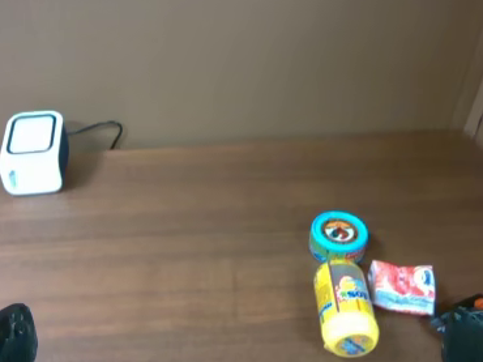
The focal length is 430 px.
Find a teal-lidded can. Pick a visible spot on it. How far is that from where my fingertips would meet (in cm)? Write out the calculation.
Where the fingertips would meet: at (237, 325), depth ≈ 9.5 cm
Teal-lidded can: at (340, 234), depth ≈ 54.6 cm
Forward = object depth - fingertip depth = 54.6 - 9.5 = 45.1 cm
Right of the fingertips ≈ 13.1 cm
Down from the fingertips ≈ 4.8 cm
Distance = √(forward² + right² + down²) = √(45.1² + 13.1² + 4.8²) = 47.2 cm
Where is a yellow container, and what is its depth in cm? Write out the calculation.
Pixel: (342, 297)
Edges: (338, 260), (354, 355)
Span in the image = √((354 - 338)² + (355 - 260)²) = 96 px
Actual span ≈ 9.9 cm
Depth = focal length × actual span / span in the image = 430 × 9.9 / 96 = 44.3 cm
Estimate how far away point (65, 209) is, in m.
0.64
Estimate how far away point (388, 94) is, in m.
0.79
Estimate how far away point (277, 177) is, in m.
0.70
